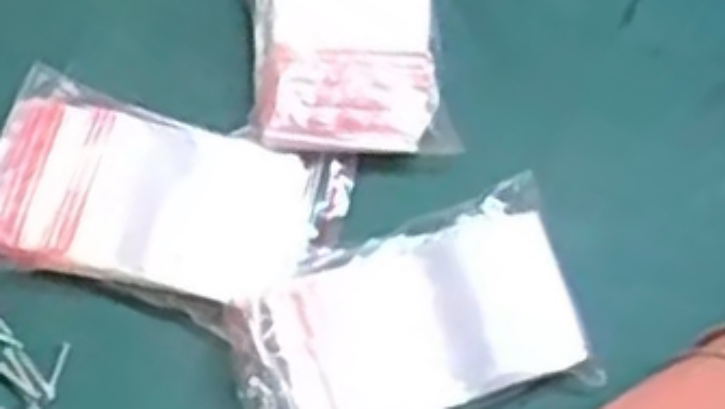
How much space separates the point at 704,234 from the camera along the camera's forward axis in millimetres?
440

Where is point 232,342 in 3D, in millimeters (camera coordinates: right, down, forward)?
(-41, 43, 413)

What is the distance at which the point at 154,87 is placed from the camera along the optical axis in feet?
1.479

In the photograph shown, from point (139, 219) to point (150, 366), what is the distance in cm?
4.7

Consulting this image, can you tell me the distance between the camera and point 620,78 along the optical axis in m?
0.461

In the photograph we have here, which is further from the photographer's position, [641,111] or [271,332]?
[641,111]

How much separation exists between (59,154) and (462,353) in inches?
5.77

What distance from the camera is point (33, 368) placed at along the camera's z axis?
0.422m

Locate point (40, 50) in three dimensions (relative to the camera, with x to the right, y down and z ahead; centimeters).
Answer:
(-11.1, -5.3, 45.8)

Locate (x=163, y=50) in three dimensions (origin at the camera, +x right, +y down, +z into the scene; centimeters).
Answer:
(-6.8, -5.3, 45.7)

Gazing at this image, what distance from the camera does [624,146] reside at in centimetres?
44.9

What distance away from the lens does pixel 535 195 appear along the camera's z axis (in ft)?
1.408

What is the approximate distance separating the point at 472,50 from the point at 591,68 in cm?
4.3

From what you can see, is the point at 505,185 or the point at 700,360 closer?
the point at 700,360

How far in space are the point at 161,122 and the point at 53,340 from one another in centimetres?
7.9

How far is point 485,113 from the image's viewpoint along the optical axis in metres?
0.445

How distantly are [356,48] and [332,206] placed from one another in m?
0.053

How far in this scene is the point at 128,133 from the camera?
434mm

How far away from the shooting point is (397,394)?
408mm

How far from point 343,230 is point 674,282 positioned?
111 mm
